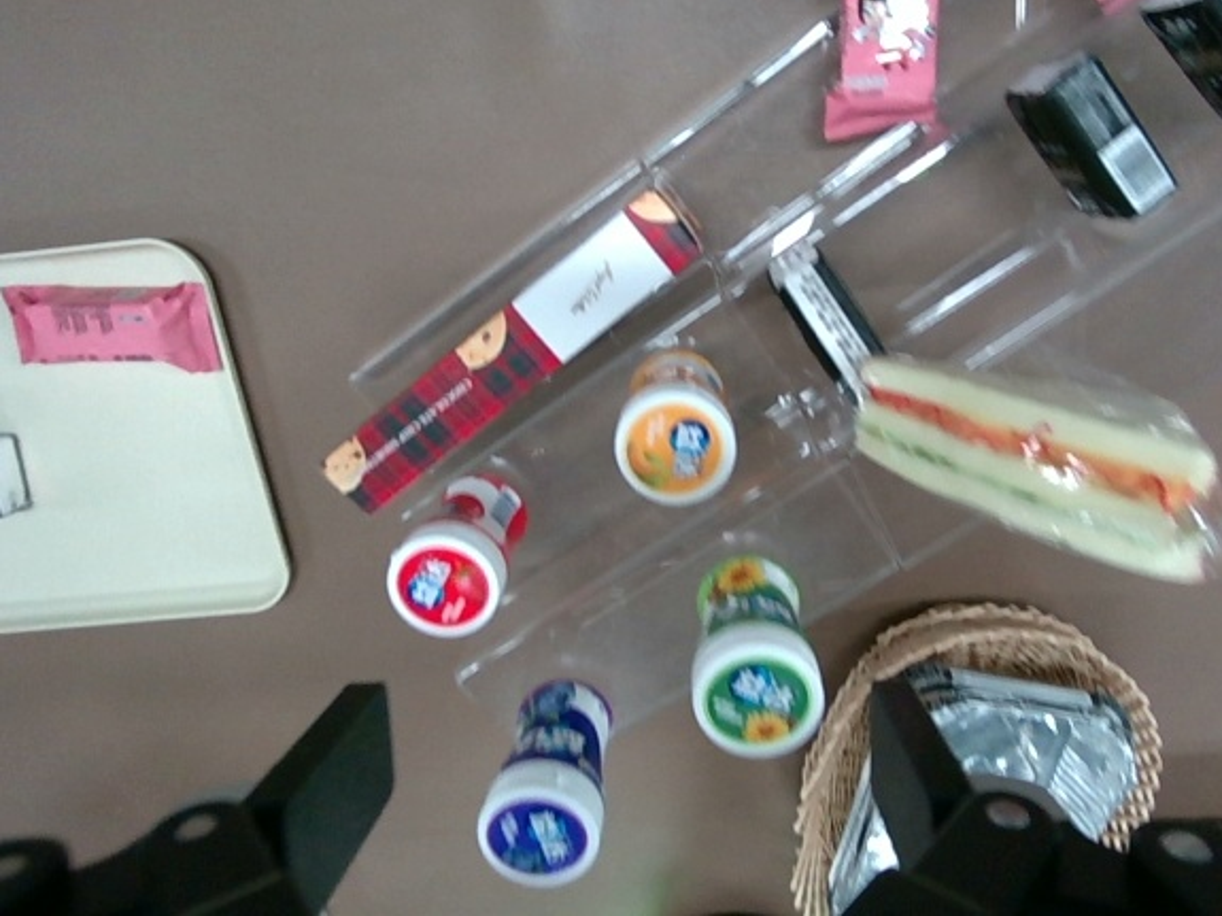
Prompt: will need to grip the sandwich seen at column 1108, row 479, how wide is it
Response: Best guess: 6.4 centimetres.

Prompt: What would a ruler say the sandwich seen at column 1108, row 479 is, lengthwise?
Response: around 14.4 centimetres

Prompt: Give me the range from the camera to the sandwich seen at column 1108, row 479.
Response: 30.2 centimetres from the camera.

